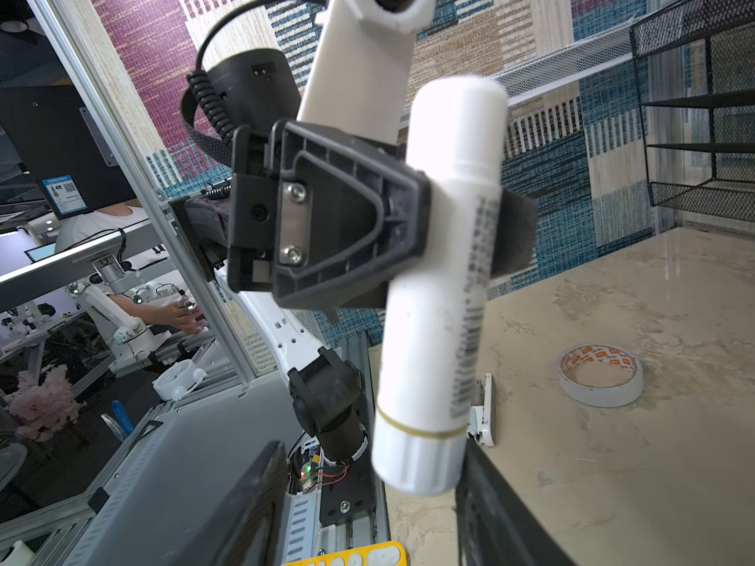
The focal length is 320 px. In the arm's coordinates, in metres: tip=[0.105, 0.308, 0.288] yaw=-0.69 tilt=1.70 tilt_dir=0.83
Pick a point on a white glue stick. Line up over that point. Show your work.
White glue stick: at (459, 111)
Going straight down, the gripper lands: below the picture
Error right in the picture ≈ 0.048 m
Error up in the picture ≈ 0.003 m
Picture right, in the arm's axes = (cos(yaw), sin(yaw)) = (cos(-0.69), sin(-0.69)) = (0.771, -0.637)
Picture up, in the arm's axes = (-sin(yaw), cos(yaw)) = (0.637, 0.771)
Move = error right * picture right + error up * picture up = 0.048 * (0.771, -0.637) + 0.003 * (0.637, 0.771) = (0.039, -0.028) m
Target = tip + move = (0.105, 0.308) + (0.039, -0.028) = (0.144, 0.280) m
Length of the move = sqrt(0.039^2 + (-0.028)^2) = 0.048 m
Lined up already (within 0.02 m)? 0.048 >= 0.02, so no
